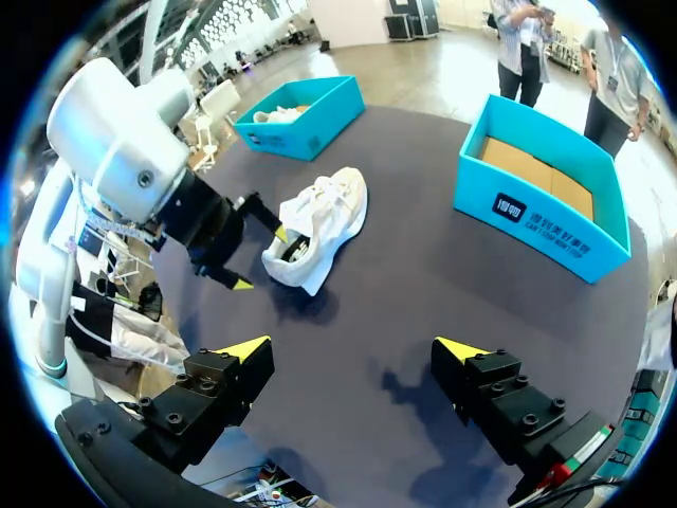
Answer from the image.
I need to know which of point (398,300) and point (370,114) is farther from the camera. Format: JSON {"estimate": "point (370,114)"}
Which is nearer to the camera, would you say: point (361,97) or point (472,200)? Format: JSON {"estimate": "point (472,200)"}
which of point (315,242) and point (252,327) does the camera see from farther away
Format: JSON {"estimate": "point (252,327)"}
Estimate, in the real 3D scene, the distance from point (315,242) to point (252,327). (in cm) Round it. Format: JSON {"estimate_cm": 24}
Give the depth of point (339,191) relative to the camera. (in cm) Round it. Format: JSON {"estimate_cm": 40}
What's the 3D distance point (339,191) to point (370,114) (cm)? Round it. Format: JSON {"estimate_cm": 42}
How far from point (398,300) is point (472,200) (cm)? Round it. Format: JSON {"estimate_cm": 23}
